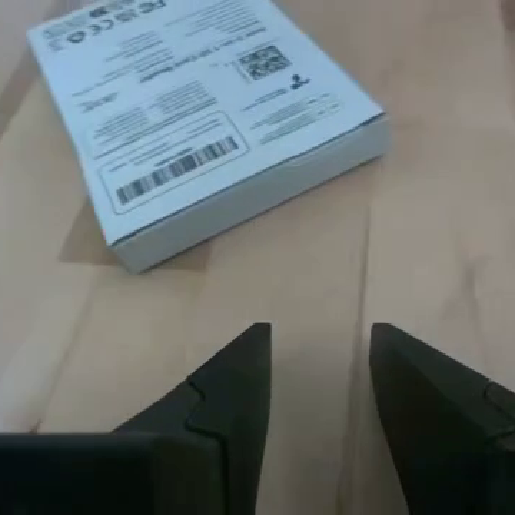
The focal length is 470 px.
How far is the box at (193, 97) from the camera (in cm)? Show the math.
Actual span: about 7.7 cm
Endpoints: (77, 155), (310, 40)
Span in pixels = sqrt((310 - 77)^2 + (155 - 40)^2) = 260 px
Distance = focal length * actual span / span in pixels = 470 * 7.7 / 260 = 13.9 cm
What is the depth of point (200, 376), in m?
0.08
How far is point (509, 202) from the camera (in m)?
0.13
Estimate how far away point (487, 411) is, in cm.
6.5
